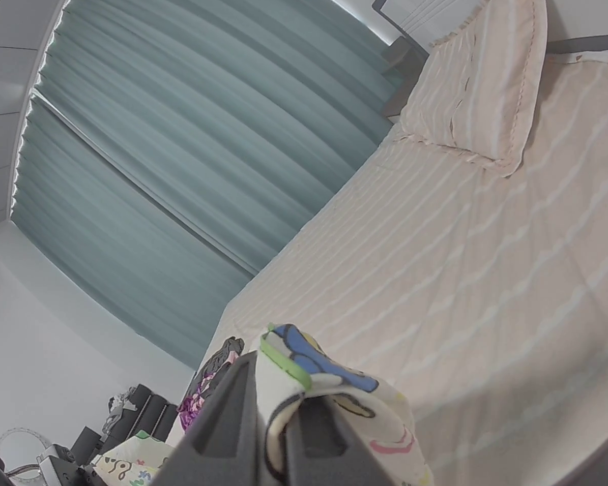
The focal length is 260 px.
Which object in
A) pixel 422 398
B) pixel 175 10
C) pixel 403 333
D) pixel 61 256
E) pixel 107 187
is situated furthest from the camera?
pixel 61 256

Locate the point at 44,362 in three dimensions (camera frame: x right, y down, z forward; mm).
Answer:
(-2437, 1246, 1675)

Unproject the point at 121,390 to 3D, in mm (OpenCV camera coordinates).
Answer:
(-1825, 1598, 2140)

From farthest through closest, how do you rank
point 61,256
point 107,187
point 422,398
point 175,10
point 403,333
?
1. point 61,256
2. point 107,187
3. point 175,10
4. point 403,333
5. point 422,398

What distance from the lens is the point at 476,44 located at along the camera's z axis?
0.475 m

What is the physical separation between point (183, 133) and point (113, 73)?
71.7 centimetres

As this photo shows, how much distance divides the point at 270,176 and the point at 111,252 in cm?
162.2

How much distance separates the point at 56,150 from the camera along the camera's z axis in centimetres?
152.4

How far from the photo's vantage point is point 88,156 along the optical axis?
1.559m

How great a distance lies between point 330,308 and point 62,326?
2.713 meters

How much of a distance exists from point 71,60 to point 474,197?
252.5cm

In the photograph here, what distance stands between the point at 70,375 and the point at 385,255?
300.0cm

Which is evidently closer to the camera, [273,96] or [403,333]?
[403,333]

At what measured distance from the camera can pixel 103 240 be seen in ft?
6.258

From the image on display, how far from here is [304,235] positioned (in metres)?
1.387

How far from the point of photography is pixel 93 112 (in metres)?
1.399

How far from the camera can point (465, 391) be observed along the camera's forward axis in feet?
0.951

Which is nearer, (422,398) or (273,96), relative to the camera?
(422,398)

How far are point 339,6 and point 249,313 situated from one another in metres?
1.769

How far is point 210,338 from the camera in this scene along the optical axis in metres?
2.374

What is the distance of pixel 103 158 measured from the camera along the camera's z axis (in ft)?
5.157

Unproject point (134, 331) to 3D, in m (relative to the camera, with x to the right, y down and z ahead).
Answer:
(-1.767, 0.981, 2.377)

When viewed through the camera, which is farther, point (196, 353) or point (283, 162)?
point (196, 353)
